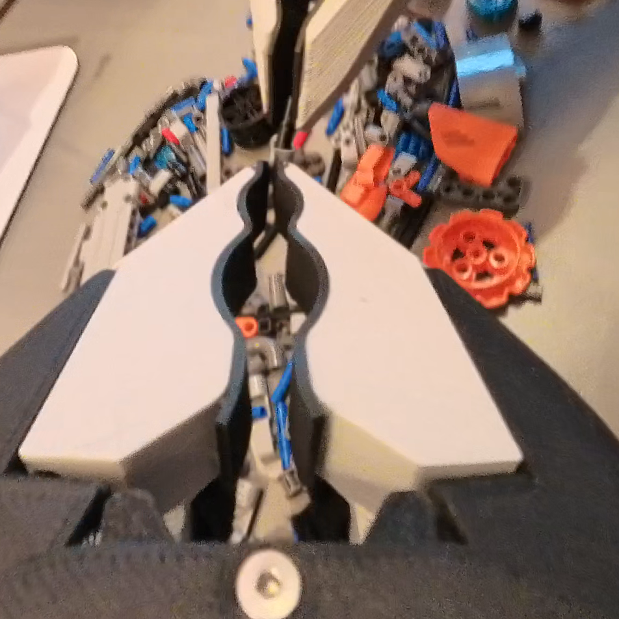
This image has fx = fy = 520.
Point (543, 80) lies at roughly 0.23 m from the camera.
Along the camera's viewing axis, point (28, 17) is 0.39 m out.
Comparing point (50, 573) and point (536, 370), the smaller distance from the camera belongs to point (50, 573).
